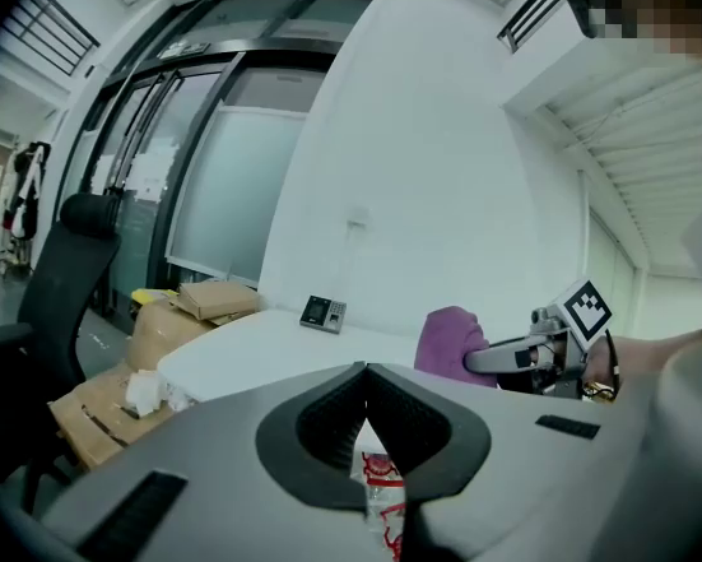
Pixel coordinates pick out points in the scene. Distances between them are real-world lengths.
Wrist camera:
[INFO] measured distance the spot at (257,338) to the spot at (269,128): 1422 mm
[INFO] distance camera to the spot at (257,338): 530 mm
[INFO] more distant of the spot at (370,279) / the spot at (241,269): the spot at (241,269)
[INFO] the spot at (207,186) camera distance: 1111 mm
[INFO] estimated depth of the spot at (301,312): 879 mm
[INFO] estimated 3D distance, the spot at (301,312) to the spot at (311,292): 107 mm
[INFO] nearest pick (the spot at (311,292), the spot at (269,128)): the spot at (311,292)
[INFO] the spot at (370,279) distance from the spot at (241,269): 857 mm
